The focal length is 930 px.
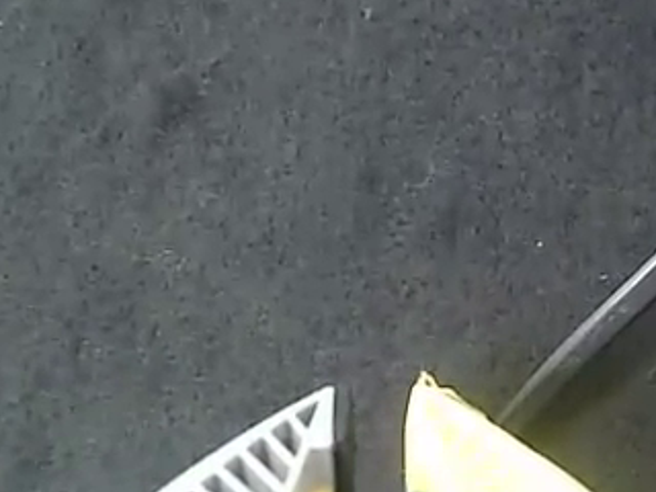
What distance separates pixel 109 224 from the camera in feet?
0.592

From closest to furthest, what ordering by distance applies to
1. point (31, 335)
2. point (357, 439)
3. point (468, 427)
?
1. point (468, 427)
2. point (357, 439)
3. point (31, 335)

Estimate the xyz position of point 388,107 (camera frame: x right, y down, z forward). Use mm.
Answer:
(11, -25, 171)

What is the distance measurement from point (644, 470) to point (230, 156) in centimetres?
9.2

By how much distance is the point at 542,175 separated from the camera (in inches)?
6.32

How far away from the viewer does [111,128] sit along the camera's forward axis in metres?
0.186

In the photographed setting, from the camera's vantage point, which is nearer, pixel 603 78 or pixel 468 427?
pixel 468 427

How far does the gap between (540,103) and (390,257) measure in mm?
38

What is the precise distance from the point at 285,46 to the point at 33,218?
5.9 centimetres

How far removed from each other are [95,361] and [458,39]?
3.51 inches

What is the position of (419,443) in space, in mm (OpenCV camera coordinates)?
(12, 25, 119)

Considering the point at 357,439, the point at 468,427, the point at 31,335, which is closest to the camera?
the point at 468,427

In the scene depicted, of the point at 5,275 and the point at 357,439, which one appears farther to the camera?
the point at 5,275

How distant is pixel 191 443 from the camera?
0.165m

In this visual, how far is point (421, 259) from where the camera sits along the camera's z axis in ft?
0.533

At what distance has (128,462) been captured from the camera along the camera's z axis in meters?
0.167

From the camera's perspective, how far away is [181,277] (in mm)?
174

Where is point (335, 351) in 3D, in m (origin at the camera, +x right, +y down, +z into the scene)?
(0.001, 0.018, 0.162)

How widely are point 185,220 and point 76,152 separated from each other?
1.09 inches

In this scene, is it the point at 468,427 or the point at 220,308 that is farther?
the point at 220,308

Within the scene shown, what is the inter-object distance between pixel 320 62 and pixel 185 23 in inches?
1.18

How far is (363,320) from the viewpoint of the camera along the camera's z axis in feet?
0.533

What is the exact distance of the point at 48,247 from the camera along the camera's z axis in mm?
183
